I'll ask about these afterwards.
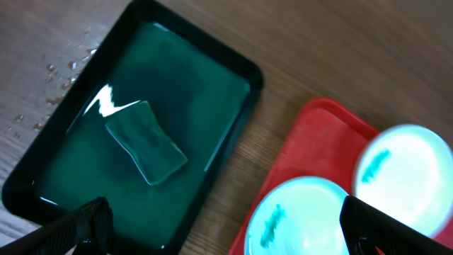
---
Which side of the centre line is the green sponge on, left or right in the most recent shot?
Left
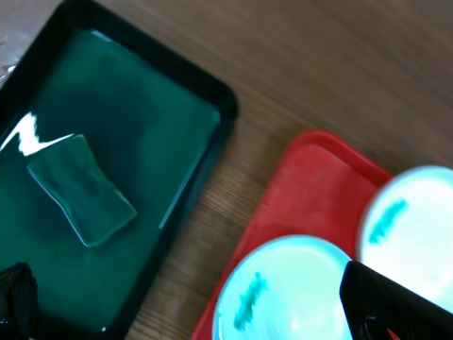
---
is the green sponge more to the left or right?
Left
